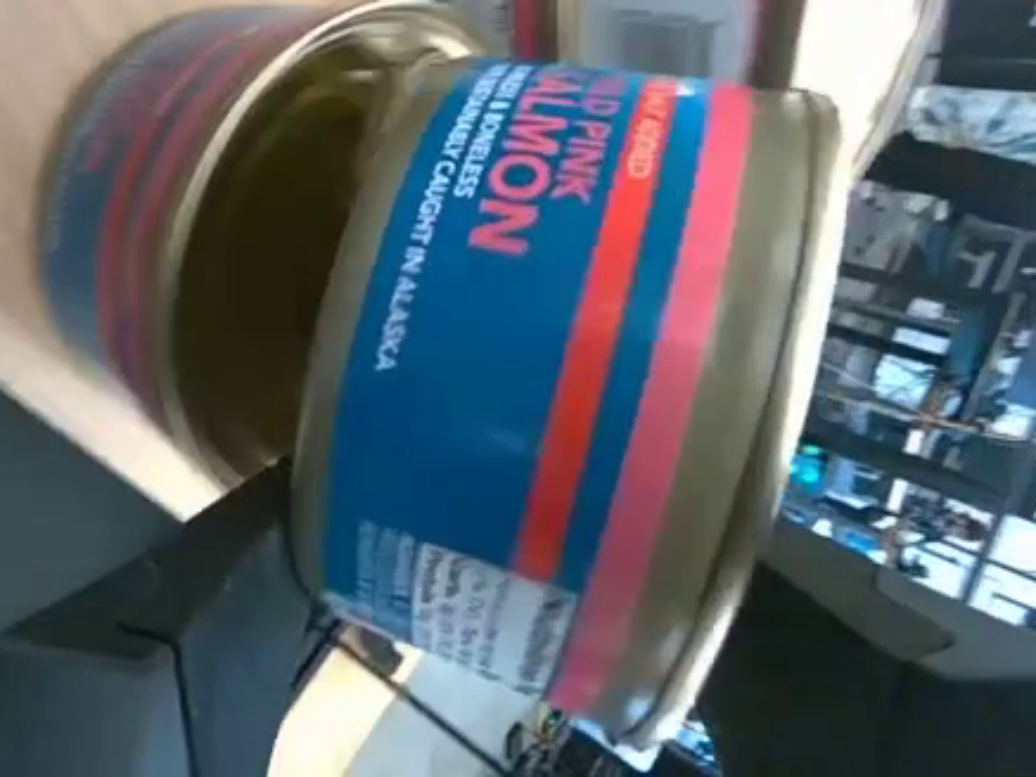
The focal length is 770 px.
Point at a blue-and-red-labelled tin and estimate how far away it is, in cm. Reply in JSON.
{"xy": [771, 5], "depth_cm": 12.5}
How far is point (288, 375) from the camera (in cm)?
11.3
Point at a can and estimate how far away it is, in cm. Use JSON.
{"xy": [577, 313], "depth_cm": 7.3}
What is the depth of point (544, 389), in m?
0.073
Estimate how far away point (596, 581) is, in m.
0.075
